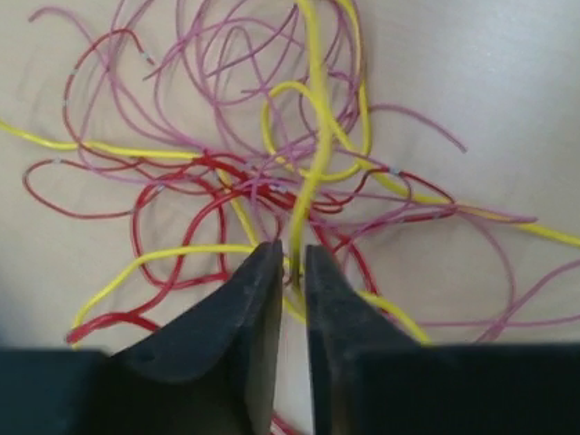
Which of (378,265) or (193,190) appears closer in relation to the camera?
(378,265)

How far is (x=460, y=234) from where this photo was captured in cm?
19.2

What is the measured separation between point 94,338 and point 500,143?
0.618ft

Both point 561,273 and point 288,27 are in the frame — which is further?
point 288,27

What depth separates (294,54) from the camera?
0.21 meters

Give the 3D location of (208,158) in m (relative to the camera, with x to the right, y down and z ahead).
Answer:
(-0.033, -0.024, 0.222)

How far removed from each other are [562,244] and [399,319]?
11.8 cm

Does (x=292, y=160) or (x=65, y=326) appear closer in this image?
(x=292, y=160)

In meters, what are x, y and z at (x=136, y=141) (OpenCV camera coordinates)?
(-0.067, -0.033, 0.239)

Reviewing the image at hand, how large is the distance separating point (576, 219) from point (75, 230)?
206 millimetres

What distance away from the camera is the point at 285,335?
0.704 ft

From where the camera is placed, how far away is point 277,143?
0.709 feet

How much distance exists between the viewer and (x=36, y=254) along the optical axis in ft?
0.84

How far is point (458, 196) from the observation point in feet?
0.63

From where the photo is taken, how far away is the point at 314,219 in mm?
210

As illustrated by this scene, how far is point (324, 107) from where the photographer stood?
20.4cm

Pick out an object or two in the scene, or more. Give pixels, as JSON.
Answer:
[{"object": "cables", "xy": [283, 130]}]
